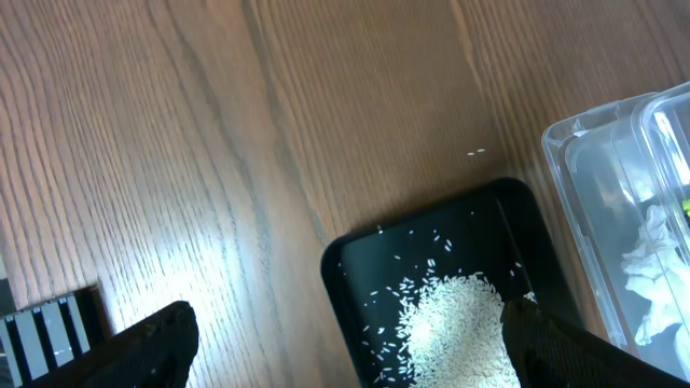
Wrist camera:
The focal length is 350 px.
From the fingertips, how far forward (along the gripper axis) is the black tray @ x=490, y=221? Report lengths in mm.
207 millimetres

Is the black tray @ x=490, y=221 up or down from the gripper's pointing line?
down

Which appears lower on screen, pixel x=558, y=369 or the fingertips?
pixel x=558, y=369

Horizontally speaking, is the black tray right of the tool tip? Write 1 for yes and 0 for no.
1

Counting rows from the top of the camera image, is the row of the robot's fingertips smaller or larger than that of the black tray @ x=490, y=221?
larger

